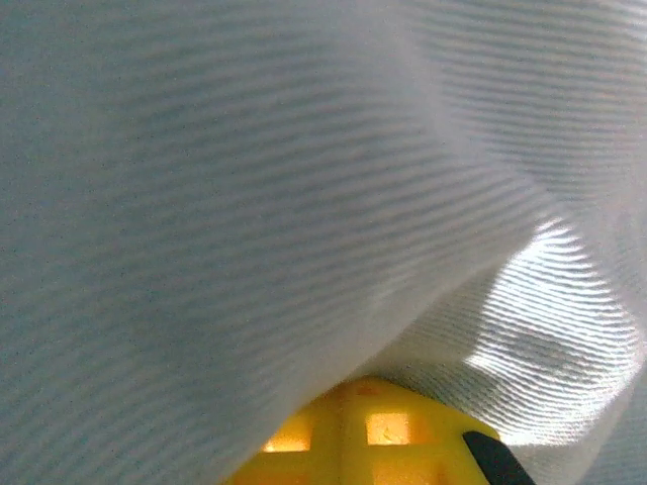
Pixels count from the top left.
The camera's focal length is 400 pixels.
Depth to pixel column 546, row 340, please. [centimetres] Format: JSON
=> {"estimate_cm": 8.6}
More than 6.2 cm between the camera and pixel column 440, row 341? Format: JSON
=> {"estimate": true}
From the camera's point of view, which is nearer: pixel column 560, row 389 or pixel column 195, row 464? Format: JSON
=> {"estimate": "pixel column 195, row 464"}
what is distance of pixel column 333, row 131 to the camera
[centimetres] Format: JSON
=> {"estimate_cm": 5.5}
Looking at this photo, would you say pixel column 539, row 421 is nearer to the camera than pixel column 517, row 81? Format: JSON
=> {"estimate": false}
